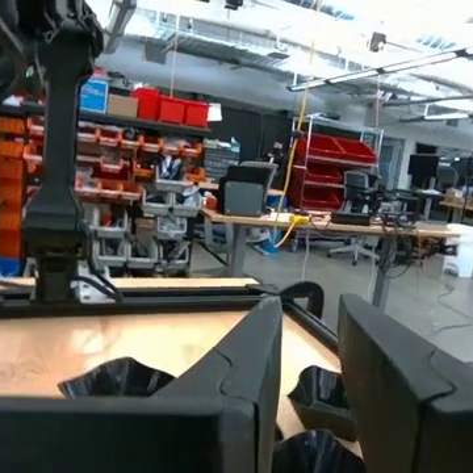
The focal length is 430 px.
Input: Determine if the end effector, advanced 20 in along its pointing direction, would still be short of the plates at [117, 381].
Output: nope
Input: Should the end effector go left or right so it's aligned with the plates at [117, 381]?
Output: left
